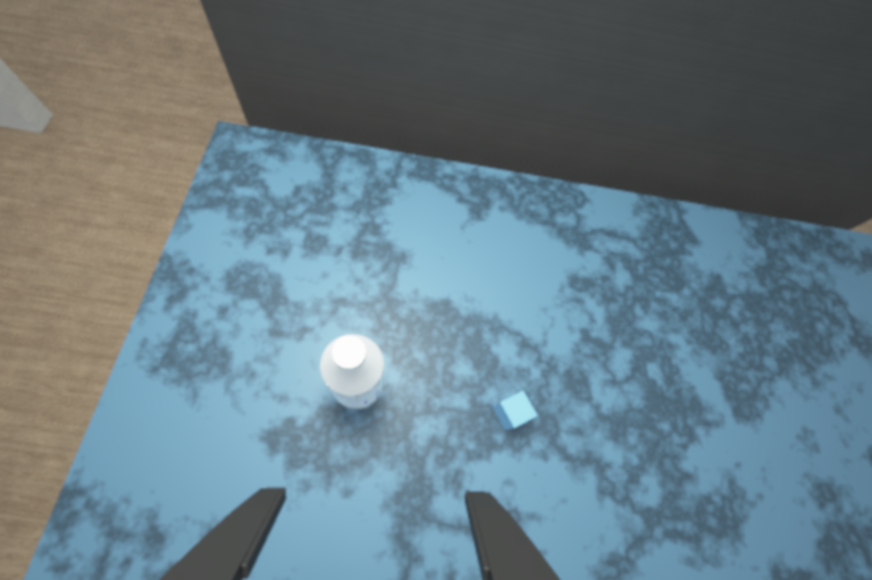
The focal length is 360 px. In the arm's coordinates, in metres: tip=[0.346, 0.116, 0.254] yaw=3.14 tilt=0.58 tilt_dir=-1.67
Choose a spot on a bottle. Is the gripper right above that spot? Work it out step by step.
Bottle: pixel (351, 376)
Going straight down, the gripper lands at: (376, 470)
Error right in the picture ≈ -0.029 m
Error up in the picture ≈ 0.090 m
Picture right, in the arm's axes = (cos(yaw), sin(yaw)) = (cos(3.14), sin(3.14)) = (-1.000, 0.002)
Picture up, in the arm's axes = (-sin(yaw), cos(yaw)) = (-0.002, -1.000)
Move = error right × picture right + error up × picture up = -0.029 × (-1.000, 0.002) + 0.090 × (-0.002, -1.000) = (0.029, -0.090) m
Goal = tip + move = (0.346, 0.116) + (0.029, -0.090) = (0.375, 0.026) m
Length of the move = √(0.029² + (-0.090)²) = 0.095 m
Lined up (within 0.02 m)? 0.095 ≥ 0.02, so no
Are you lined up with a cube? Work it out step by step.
Cube: pixel (514, 411)
Going straight down, the gripper lands at: (376, 470)
Error right in the picture ≈ 0.169 m
Error up in the picture ≈ 0.074 m
Picture right, in the arm's axes = (cos(yaw), sin(yaw)) = (cos(3.14), sin(3.14)) = (-1.000, 0.002)
Picture up, in the arm's axes = (-sin(yaw), cos(yaw)) = (-0.002, -1.000)
Move = error right × picture right + error up × picture up = 0.169 × (-1.000, 0.002) + 0.074 × (-0.002, -1.000) = (-0.169, -0.074) m
Goal = tip + move = (0.346, 0.116) + (-0.169, -0.074) = (0.177, 0.042) m
Length of the move = √((-0.169)² + (-0.074)²) = 0.184 m
Lined up (within 0.02 m)? 0.184 ≥ 0.02, so no
